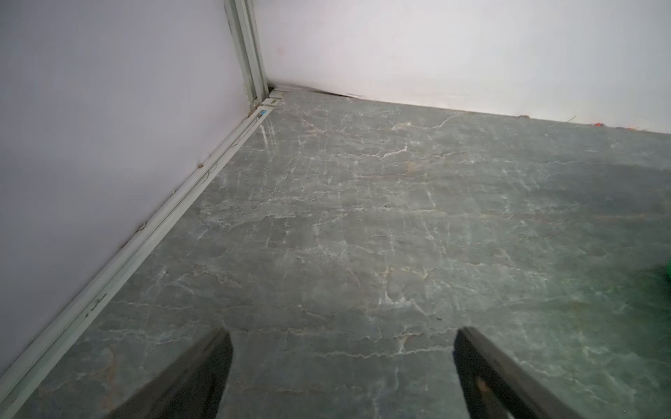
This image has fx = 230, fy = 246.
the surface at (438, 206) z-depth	24.2 cm
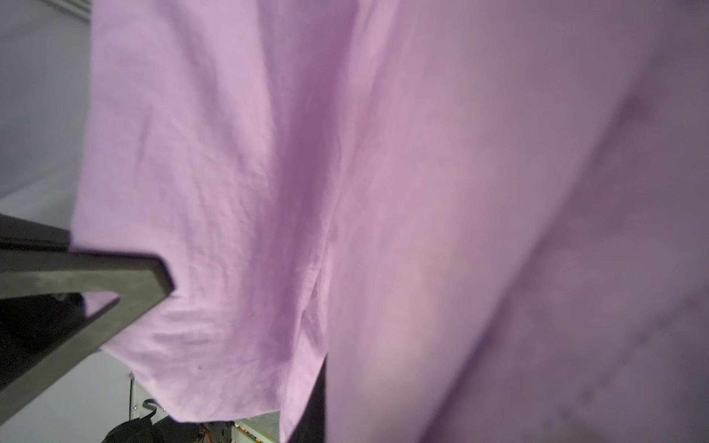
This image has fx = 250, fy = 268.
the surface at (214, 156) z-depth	8.4 cm
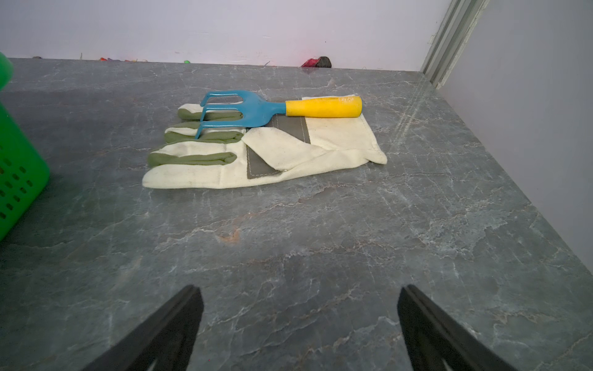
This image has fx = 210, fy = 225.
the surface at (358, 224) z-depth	19.0 cm
